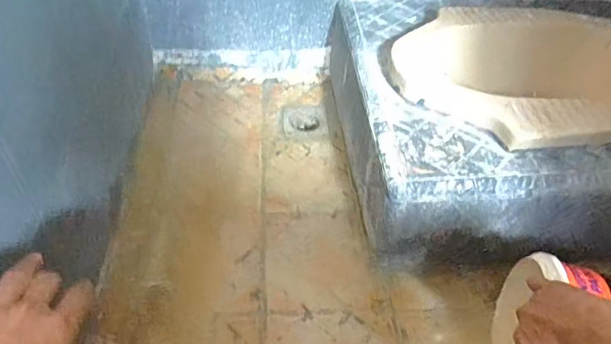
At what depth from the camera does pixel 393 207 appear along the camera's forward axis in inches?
26.76

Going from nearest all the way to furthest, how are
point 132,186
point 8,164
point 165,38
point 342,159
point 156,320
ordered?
point 8,164
point 156,320
point 132,186
point 342,159
point 165,38

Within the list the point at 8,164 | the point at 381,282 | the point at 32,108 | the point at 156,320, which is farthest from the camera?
the point at 381,282

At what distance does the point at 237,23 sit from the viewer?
1.08 m

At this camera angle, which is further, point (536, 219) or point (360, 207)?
point (360, 207)

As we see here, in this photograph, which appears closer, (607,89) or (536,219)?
(536,219)

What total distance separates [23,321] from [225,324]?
16.02 inches

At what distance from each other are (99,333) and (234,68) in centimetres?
67.7

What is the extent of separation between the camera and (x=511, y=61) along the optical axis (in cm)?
90.1

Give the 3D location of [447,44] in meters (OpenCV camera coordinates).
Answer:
(0.265, -0.238, 0.888)

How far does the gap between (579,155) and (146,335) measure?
68.1cm

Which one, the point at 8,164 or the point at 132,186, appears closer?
the point at 8,164

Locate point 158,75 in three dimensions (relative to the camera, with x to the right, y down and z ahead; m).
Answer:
(-0.344, -0.225, 1.108)

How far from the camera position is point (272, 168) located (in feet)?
3.10

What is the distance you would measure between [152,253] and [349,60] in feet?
1.64

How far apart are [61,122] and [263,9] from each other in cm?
61.0

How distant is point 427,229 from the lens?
0.71 meters

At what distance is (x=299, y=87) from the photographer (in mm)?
1136

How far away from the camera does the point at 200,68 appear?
1.13m

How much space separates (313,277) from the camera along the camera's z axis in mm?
773

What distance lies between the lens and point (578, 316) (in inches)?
17.78

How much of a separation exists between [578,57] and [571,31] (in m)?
0.07

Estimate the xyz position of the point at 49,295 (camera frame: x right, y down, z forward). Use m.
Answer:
(-0.192, 0.093, 0.357)
